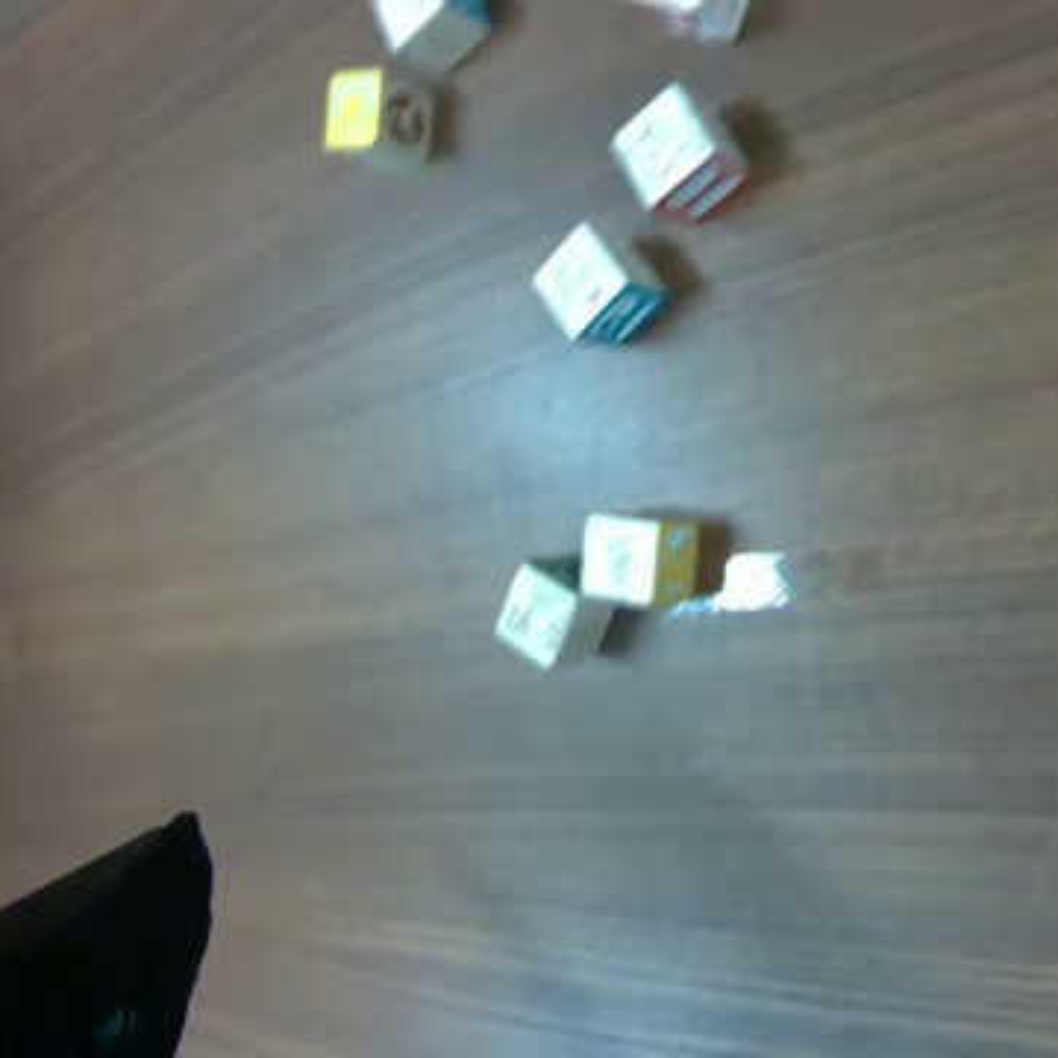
Q1. If this photo were mirrored by mistake, on which side of the bird cube near (674, 148) would the yellow-sided cube near (380, 107) appear, right or left?
A1. right

Q2. A horizontal line sweeps up the photo from the bottom edge. Which of the cat cube near (551, 627) or the yellow-sided cube near (380, 107) does it touch first?
A2. the cat cube

Q3. After swapping the positions of the yellow-sided cube near (380, 107) and the bird cube near (674, 148) in an editor, which side of the bird cube near (674, 148) is the yellow-sided cube near (380, 107) on, left or right?
A3. right

